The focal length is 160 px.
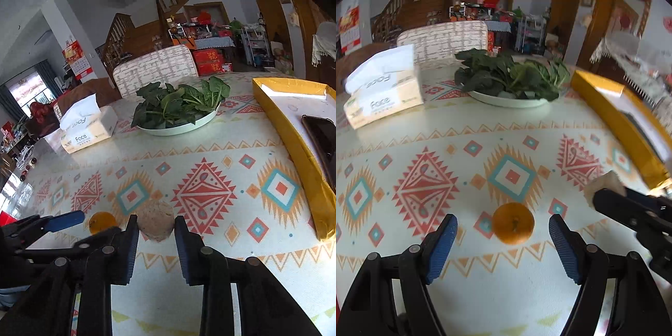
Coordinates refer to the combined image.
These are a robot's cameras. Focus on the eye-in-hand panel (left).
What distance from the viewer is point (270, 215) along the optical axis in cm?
13.1

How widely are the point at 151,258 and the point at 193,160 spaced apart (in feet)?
0.446

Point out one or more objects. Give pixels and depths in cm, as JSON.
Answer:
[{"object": "beige lumpy fruit", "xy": [155, 220], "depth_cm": 10.7}]

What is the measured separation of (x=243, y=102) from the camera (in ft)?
0.936

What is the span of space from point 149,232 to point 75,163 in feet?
1.003

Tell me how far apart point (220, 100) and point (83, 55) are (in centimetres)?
265.4

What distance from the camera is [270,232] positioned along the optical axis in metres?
0.120

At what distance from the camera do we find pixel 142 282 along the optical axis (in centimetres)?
12.3

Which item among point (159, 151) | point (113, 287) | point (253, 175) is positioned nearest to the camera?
point (113, 287)

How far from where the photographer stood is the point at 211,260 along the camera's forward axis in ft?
0.222

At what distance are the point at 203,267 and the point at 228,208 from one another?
98mm

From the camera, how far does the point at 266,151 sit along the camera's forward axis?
18.6cm

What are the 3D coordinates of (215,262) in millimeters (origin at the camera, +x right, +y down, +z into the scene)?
(25, 46, 66)

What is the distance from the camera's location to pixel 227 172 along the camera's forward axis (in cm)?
18.5

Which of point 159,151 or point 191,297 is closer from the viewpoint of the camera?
point 191,297

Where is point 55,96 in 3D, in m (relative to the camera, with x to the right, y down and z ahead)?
(-4.712, -3.195, 4.999)

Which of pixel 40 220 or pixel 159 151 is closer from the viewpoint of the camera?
pixel 40 220

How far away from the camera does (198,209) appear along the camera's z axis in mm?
164
